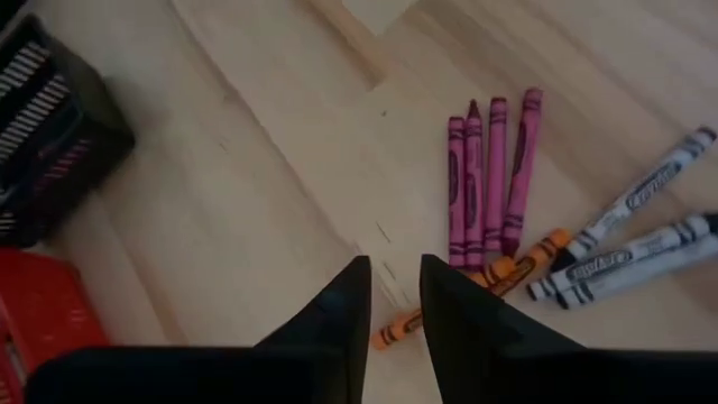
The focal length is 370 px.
how far is the hand from the loose crayons at (494, 185) at the finger tips approximately 10.2 cm
